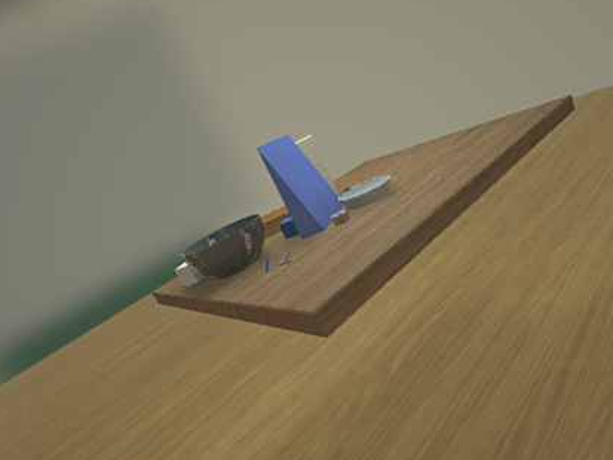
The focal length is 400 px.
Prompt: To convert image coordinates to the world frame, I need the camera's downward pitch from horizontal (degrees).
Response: 12°.

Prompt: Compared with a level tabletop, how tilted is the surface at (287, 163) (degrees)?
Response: 75°.

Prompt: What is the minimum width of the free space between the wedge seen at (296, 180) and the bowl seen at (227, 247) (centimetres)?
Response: 4.8 cm.

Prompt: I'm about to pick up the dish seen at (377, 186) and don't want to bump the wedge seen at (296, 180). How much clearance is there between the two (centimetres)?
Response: 1.6 cm.

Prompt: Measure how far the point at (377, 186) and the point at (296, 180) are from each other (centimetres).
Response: 16.2 cm.

